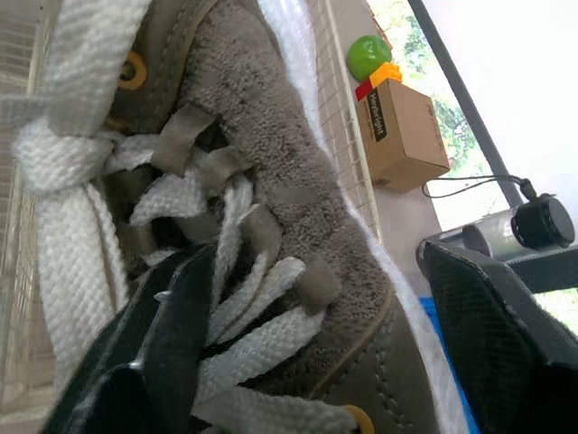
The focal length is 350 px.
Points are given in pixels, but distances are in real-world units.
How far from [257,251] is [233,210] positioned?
0.041ft

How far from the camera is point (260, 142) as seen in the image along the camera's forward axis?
0.304 feet

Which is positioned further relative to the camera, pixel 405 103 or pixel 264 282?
pixel 405 103

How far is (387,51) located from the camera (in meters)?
0.552

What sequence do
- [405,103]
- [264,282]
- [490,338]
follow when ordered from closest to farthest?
1. [490,338]
2. [264,282]
3. [405,103]

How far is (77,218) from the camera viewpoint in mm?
82

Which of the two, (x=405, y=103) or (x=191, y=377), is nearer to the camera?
(x=191, y=377)

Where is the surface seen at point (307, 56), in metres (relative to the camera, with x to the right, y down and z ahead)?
(0.007, -0.058, 0.125)

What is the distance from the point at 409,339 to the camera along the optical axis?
0.287ft

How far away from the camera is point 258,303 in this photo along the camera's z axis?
92 millimetres

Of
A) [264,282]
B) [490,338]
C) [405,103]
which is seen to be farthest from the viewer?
[405,103]

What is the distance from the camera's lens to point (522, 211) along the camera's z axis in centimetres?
40.0

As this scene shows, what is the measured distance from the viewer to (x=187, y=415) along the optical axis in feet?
0.238

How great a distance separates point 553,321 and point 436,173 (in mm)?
489

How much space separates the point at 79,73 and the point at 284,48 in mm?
60

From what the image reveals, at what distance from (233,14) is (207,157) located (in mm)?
37

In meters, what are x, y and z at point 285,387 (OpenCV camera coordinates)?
(0.000, 0.042, 0.089)

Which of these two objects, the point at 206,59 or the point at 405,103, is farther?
the point at 405,103

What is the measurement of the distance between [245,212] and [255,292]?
0.069ft

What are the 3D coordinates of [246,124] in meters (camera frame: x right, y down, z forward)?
(-0.011, -0.025, 0.092)

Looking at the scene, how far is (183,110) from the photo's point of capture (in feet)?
0.297

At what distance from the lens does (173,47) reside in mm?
87

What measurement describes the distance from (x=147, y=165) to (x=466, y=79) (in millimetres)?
800
